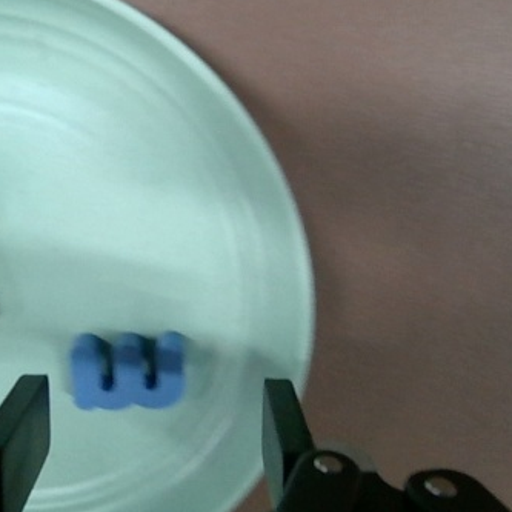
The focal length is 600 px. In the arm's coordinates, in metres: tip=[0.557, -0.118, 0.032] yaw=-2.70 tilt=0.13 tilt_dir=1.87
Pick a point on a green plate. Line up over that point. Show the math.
Green plate: at (202, 116)
Where the gripper would land: (161, 379)
Gap right in the image: about 0.015 m
Gap up in the image: about 0.083 m
Image right, in the arm's axes = (cos(yaw), sin(yaw)) = (cos(-2.70), sin(-2.70)) = (-0.904, -0.427)
Image up, in the arm's axes = (-sin(yaw), cos(yaw)) = (0.427, -0.904)
Move = gap right * image right + gap up * image up = 0.015 * (-0.904, -0.427) + 0.083 * (0.427, -0.904) = (0.022, -0.081) m
New position = tip + move = (0.557, -0.118) + (0.022, -0.081) = (0.579, -0.199) m
Length of the move = sqrt(0.022^2 + (-0.081)^2) = 0.084 m
Lined up to begin with (within 0.02 m)? 0.084 >= 0.02, so no
